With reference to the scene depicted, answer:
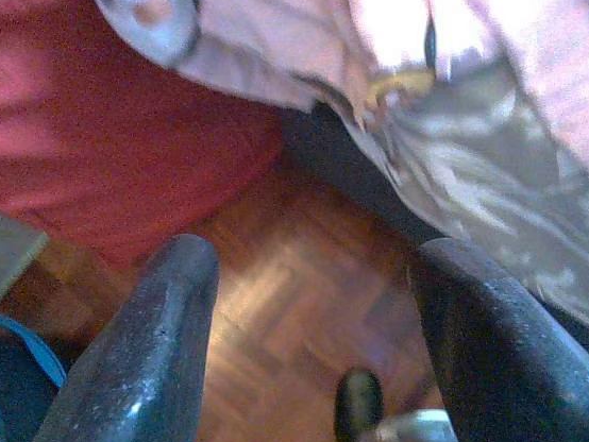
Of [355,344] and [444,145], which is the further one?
[355,344]

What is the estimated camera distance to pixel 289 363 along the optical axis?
652 mm

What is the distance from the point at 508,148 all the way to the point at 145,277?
31.2 centimetres

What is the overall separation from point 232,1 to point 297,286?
45.6 centimetres

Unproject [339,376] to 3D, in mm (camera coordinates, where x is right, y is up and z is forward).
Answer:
(67, -235, 643)

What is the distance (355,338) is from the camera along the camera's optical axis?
0.65 meters

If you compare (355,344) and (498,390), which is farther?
(355,344)

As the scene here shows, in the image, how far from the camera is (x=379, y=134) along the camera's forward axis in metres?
0.41

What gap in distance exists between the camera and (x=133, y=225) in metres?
0.57

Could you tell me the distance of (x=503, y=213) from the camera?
378 mm

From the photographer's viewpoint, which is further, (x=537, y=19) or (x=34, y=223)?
(x=34, y=223)

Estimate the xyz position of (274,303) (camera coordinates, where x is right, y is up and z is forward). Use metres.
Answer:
(-0.032, -0.129, 0.672)

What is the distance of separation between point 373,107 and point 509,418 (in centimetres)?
25.3

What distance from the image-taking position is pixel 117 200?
0.50m

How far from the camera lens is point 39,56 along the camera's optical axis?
1.031ft

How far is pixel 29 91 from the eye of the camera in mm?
328

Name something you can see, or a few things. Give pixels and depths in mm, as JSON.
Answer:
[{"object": "wooden floor", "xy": [292, 329], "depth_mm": 662}]
